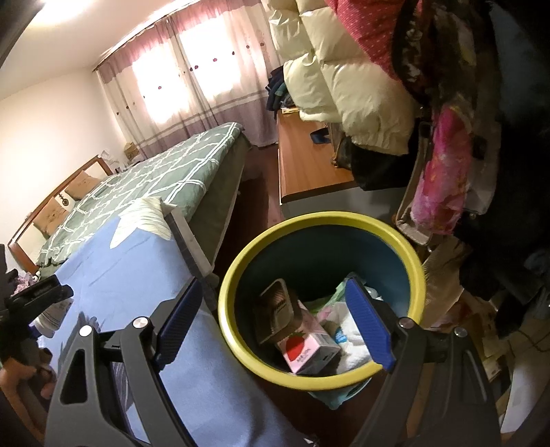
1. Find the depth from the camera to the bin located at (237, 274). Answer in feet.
0.9 feet.
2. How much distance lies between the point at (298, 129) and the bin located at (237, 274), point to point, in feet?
3.7 feet.
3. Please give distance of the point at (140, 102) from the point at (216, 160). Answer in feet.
8.4 feet.
